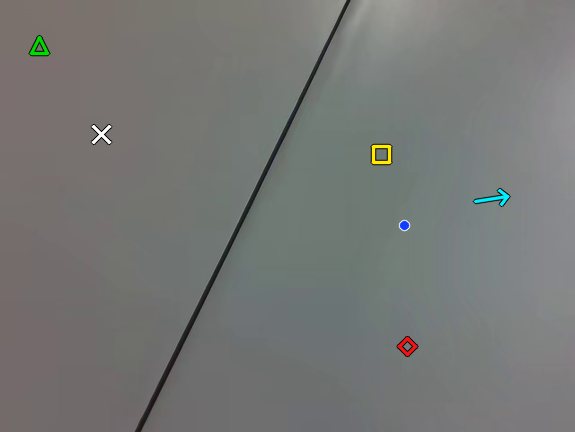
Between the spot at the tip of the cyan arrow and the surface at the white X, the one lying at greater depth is the spot at the tip of the cyan arrow.
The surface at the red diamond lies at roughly 45 cm from the camera.
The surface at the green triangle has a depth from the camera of 45 cm.
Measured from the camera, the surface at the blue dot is 50 cm away.
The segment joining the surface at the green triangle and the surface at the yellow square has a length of 31 cm.
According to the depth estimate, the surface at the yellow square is 53 cm from the camera.
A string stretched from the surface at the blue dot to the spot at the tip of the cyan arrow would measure 11 cm.
